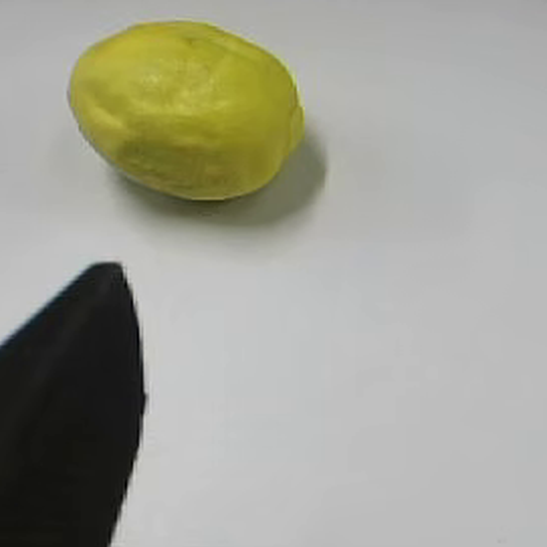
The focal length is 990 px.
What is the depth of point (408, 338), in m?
0.369
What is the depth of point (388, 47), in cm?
45.6
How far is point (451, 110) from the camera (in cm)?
43.3
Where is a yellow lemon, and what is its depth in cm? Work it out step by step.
Location: (186, 110)
Edge pixels: (82, 57), (287, 160)
Span in pixels = √((287 − 82)² + (160 − 57)²) = 229 px
True span ≈ 8.8 cm
Distance from the camera = focal length × true span ÷ span in pixels = 990 × 8.8 ÷ 229 = 38.0 cm
